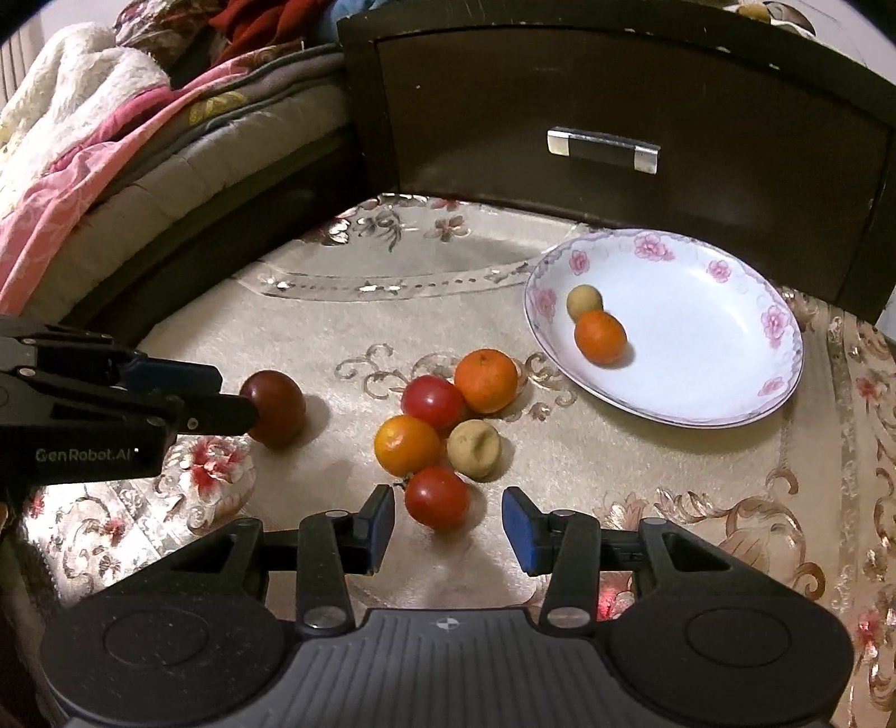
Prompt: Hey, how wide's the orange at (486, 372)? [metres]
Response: 0.032 m.

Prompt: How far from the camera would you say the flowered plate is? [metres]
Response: 0.224 m.

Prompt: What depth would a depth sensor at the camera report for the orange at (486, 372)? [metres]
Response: 0.218 m.

